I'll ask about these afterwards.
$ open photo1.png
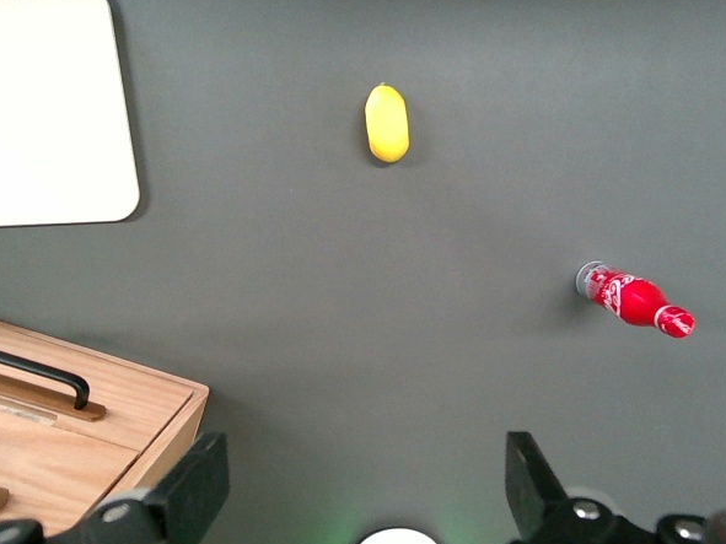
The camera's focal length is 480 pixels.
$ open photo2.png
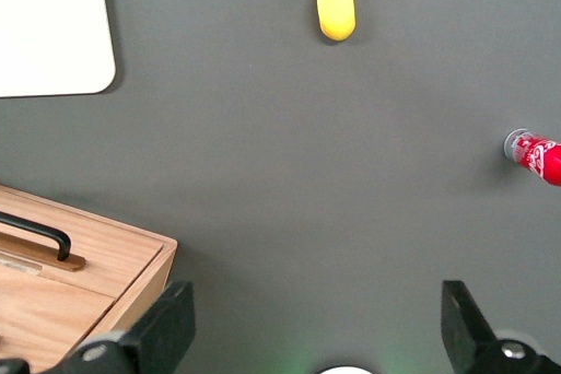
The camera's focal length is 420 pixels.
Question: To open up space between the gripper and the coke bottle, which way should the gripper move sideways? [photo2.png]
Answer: left

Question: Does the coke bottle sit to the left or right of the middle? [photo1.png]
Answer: right

